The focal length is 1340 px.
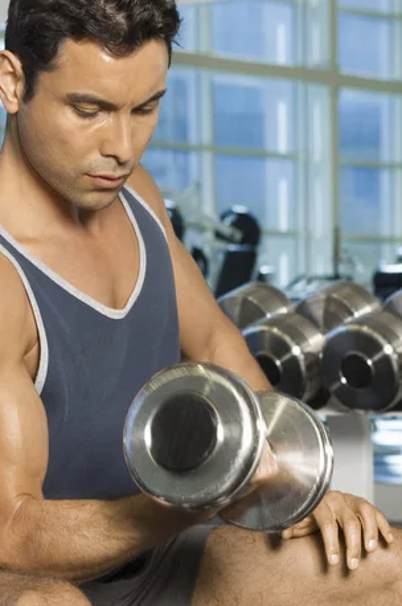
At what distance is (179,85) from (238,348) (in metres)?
2.45

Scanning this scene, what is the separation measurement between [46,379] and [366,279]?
2337mm

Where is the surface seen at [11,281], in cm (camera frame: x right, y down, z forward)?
(-23, -3, 164)

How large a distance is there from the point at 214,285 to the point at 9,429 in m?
2.78

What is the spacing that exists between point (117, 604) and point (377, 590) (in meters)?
0.33

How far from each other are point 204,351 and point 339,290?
3.57 feet

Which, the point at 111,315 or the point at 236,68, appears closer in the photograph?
the point at 111,315

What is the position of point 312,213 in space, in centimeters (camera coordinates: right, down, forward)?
(33, -27, 403)

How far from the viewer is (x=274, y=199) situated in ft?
13.8

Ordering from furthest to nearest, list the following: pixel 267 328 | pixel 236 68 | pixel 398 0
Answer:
pixel 236 68
pixel 398 0
pixel 267 328

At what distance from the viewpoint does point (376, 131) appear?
387cm

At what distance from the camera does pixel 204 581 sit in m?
1.71

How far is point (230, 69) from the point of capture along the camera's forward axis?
4.23 meters

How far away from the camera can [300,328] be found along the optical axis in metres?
2.87

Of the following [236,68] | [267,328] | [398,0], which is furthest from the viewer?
[236,68]

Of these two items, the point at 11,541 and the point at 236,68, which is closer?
the point at 11,541

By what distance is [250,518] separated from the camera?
1.39m

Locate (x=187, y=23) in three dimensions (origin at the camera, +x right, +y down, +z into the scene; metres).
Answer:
(-0.04, -0.81, 3.89)

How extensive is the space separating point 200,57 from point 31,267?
2599mm

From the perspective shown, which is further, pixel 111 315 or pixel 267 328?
pixel 267 328

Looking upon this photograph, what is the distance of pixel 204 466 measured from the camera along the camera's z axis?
1.28 metres

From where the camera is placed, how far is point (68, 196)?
1718 mm

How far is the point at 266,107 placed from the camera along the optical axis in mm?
4260
